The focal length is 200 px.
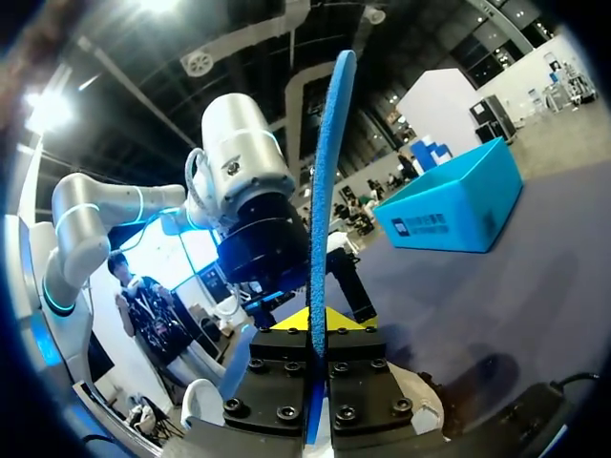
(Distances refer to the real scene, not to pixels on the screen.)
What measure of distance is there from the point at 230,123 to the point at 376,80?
775.5 centimetres

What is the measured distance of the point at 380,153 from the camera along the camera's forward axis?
6747 millimetres

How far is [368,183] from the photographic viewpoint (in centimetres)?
661.5

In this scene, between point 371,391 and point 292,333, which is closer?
point 371,391

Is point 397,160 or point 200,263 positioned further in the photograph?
point 397,160

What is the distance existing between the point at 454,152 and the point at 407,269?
6161 millimetres

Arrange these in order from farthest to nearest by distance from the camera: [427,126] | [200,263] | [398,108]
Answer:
[398,108] > [427,126] > [200,263]

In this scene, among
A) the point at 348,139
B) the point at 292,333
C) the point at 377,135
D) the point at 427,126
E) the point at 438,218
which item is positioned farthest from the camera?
the point at 348,139

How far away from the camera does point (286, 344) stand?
0.074 meters

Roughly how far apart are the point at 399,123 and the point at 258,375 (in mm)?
7499

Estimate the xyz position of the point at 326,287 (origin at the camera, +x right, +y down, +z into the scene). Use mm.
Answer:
(28, 183, 678)

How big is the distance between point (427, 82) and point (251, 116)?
652.6 cm

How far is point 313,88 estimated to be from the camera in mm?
5064

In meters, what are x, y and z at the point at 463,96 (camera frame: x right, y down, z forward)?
(3.942, -3.763, 3.404)

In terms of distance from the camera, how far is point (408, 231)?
1.608ft

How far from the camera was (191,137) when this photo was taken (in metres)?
4.458

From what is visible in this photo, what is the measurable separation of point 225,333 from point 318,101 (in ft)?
22.939

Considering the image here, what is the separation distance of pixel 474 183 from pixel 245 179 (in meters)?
0.352

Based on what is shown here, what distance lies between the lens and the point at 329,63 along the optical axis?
431.3cm

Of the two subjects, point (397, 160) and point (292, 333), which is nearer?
point (292, 333)

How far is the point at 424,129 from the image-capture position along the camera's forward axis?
501.2 centimetres

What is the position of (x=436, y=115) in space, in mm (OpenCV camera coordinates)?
(3469, -3499, 4402)

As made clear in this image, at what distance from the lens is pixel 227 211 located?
0.206m
